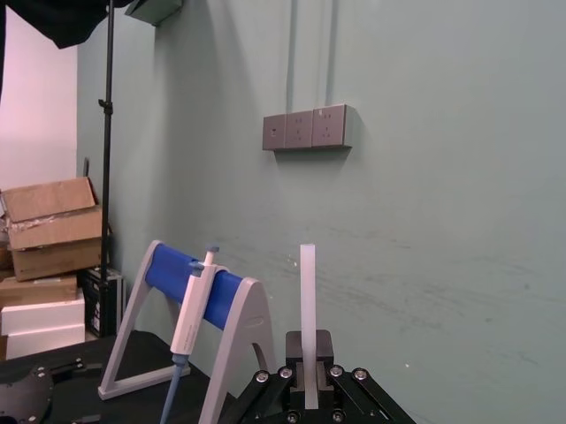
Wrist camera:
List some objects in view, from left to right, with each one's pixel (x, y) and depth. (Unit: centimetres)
- brown cardboard box: [5, 254]; 180.9 cm
- brown cardboard box: [9, 273]; 181.2 cm
- white box: [15, 319]; 145.8 cm
- white box: [19, 344]; 145.8 cm
- brown cardboard box: [54, 228]; 159.4 cm
- brown cardboard box: [62, 288]; 157.4 cm
- black box: [104, 304]; 126.8 cm
- white pipette: [194, 305]; 45.3 cm
- blue white pipette stand: [236, 306]; 42.3 cm
- wall power socket: [329, 127]; 75.8 cm

